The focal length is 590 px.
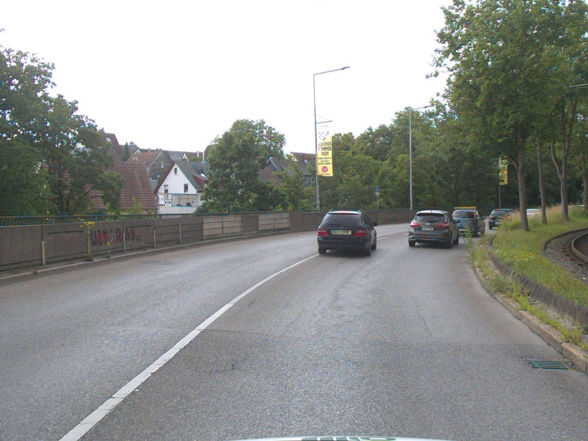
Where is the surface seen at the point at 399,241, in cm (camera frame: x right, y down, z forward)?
(498, 95, 2778)

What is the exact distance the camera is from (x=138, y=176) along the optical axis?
68.9 m

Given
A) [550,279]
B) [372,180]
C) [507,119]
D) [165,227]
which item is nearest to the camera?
[550,279]

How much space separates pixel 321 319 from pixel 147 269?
23.9ft

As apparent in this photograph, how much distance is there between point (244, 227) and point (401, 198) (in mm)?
41895

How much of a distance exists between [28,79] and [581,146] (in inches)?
1741

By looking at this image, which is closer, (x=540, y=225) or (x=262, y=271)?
(x=262, y=271)

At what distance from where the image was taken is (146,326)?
8126 millimetres

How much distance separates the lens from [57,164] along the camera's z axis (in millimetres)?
29293

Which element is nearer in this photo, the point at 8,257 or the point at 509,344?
the point at 509,344

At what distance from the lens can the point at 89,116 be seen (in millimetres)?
30319

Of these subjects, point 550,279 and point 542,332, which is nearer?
point 542,332

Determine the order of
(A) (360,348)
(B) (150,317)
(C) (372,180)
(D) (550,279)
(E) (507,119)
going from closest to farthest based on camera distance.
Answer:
(A) (360,348) → (B) (150,317) → (D) (550,279) → (E) (507,119) → (C) (372,180)

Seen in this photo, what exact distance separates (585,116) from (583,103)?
4726 millimetres

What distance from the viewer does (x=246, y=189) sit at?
44879 mm

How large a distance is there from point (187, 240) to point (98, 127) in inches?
413

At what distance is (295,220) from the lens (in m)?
34.8

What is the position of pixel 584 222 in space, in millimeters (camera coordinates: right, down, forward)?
(21064, 109, 42262)

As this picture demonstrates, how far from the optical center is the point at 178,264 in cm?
1637

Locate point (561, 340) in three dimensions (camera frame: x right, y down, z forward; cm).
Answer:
(322, 138, 704)

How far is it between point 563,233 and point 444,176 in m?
46.4

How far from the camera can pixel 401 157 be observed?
67436mm

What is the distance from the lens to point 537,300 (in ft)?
31.0
